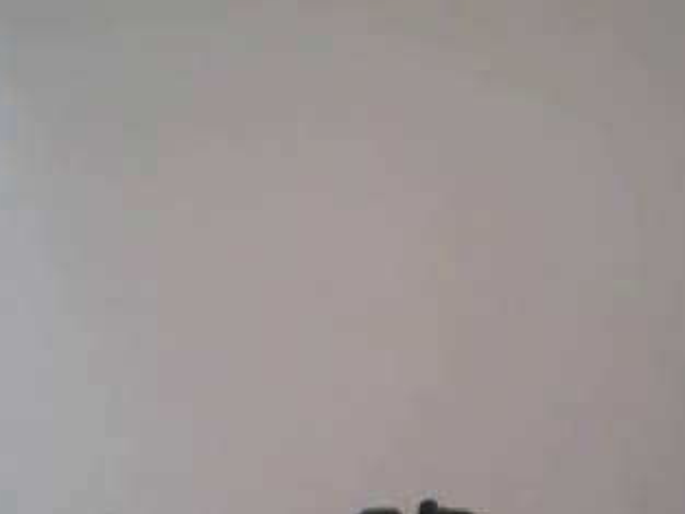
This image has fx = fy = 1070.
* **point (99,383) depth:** 33 centimeters
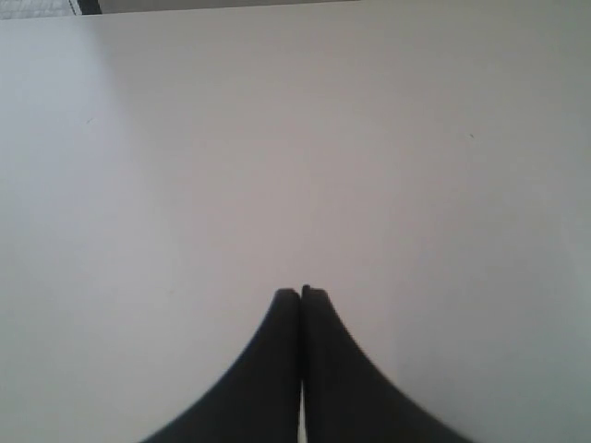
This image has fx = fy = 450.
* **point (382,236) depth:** 31 centimeters
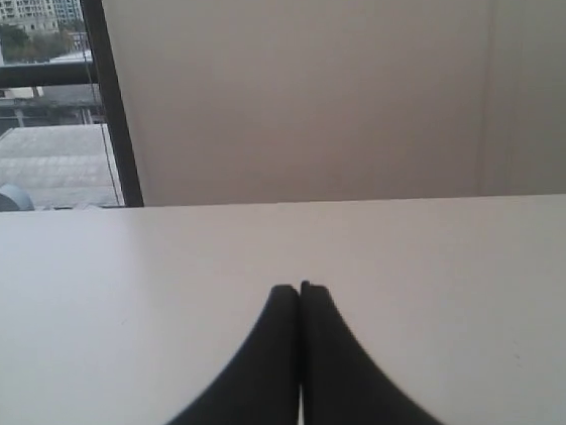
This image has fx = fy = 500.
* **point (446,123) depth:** 77 centimeters
